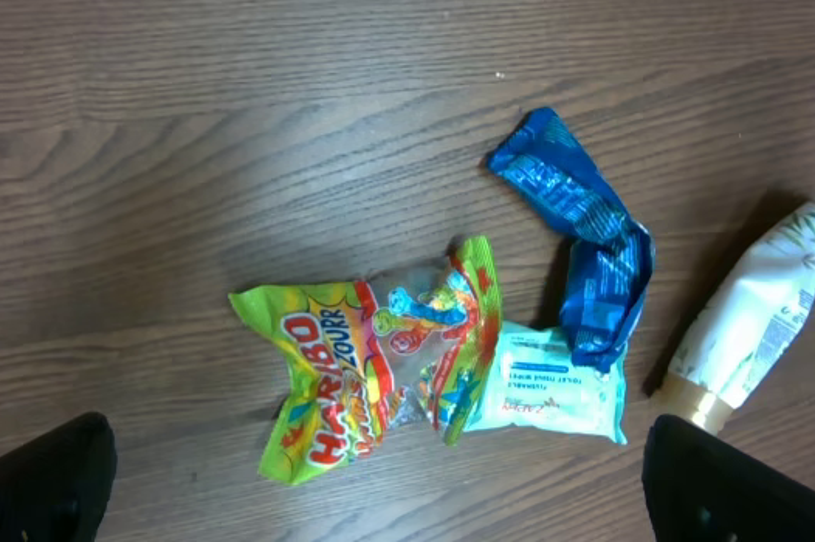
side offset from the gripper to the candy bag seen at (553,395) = 12.4 cm to the right
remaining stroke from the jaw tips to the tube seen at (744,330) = 21.9 cm
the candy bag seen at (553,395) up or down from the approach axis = down
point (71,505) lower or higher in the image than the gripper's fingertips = lower
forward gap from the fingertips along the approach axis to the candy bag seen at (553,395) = 19.6 cm
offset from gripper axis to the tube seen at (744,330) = 25.8 cm to the right, then 12.0 cm down
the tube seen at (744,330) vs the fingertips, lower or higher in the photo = higher
